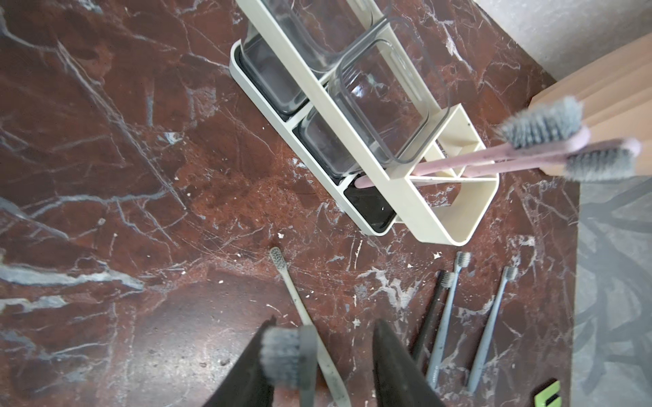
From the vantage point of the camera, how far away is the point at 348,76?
0.154 metres

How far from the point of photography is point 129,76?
0.184m

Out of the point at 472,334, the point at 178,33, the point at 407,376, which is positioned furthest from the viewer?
the point at 472,334

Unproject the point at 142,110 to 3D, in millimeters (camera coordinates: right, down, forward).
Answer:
(-149, -70, 186)

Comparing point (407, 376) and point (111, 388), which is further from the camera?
point (111, 388)

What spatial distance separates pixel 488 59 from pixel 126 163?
1.701 feet

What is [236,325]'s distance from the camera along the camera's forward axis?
20.6cm

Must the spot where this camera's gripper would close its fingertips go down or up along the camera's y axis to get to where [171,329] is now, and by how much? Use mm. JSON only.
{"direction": "down", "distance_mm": 47}

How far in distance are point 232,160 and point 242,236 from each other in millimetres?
67

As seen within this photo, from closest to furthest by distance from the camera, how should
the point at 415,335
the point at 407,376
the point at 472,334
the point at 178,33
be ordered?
the point at 407,376 < the point at 178,33 < the point at 415,335 < the point at 472,334

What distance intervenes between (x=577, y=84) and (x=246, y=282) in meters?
0.544

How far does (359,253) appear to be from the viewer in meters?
0.263

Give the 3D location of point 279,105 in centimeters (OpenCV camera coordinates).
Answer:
(-4.2, -8.5, 21.4)

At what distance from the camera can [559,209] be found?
460mm

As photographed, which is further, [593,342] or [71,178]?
[593,342]

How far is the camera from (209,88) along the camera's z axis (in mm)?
208

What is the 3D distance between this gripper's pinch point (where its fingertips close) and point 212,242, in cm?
14.7

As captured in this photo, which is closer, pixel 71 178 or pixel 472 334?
pixel 71 178

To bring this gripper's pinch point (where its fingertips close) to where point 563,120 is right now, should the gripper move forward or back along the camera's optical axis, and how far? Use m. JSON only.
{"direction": "back", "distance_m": 0.020}

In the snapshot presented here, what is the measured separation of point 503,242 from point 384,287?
0.816ft

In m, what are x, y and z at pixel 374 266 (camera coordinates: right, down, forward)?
(0.059, 0.071, 0.271)

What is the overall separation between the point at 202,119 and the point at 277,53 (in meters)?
0.099

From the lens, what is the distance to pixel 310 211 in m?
0.242

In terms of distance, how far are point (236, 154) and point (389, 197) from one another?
143 millimetres

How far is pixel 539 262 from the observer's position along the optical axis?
41.9cm

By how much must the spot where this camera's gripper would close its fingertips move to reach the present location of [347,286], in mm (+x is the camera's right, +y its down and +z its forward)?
(26, 38, 160)

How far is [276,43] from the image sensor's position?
14.3 cm
